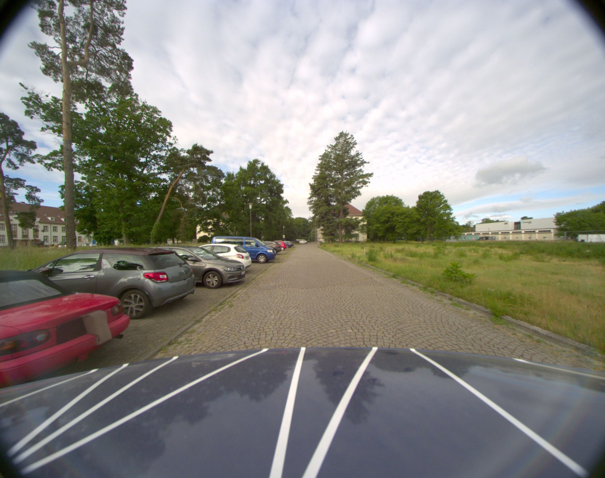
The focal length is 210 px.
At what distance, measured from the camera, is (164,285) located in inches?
181

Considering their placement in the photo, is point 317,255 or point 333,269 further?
point 317,255

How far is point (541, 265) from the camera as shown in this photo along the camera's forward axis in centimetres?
1100

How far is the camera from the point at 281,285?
8025 millimetres

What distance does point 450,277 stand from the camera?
6.40 meters

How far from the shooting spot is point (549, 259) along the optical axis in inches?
526

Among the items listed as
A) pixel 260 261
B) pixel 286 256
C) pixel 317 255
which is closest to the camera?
pixel 260 261

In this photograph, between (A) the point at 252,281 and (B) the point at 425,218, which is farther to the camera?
(B) the point at 425,218

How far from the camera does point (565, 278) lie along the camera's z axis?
25.8 feet

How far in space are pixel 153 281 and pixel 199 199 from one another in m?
40.5

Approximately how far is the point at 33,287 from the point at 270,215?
60.6 metres

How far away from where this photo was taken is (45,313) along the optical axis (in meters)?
2.67

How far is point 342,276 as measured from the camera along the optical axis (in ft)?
30.6

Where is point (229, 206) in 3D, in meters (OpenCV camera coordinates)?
(-19.58, -9.08, 56.15)

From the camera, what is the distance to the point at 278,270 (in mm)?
12229

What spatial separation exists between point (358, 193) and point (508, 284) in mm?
46644

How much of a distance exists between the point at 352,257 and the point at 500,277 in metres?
9.94

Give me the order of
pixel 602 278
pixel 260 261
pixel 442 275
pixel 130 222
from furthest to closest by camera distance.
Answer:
pixel 130 222
pixel 260 261
pixel 602 278
pixel 442 275

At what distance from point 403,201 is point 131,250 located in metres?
75.9

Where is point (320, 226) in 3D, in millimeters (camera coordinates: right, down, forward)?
(4592, -4134, 58271)

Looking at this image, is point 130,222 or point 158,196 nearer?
point 130,222

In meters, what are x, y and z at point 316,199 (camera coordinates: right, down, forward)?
(3.60, -11.33, 58.27)

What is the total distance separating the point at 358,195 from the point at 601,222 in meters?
102
